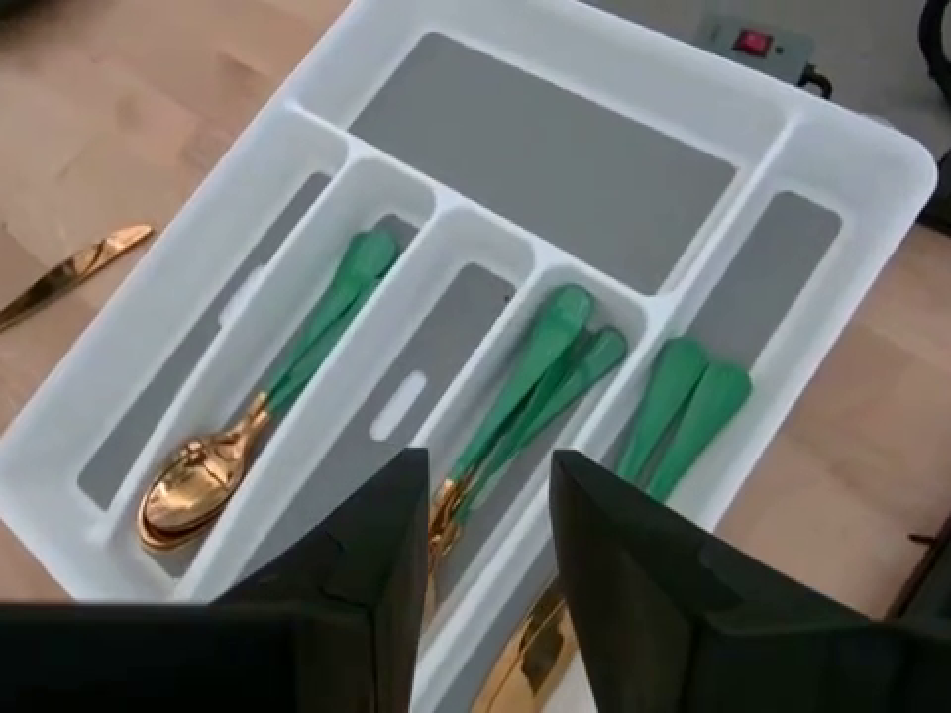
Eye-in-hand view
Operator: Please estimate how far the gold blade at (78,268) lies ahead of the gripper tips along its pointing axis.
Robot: Approximately 308 mm
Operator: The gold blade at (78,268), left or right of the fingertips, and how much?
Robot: 237 mm to the left
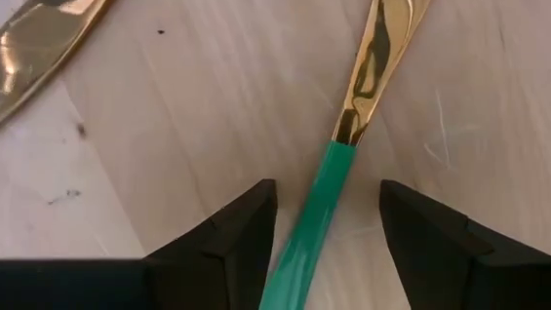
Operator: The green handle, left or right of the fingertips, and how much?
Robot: 16 mm to the left
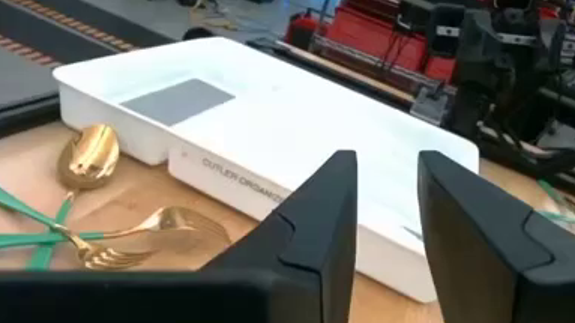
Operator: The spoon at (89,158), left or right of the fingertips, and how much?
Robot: 212 mm to the left
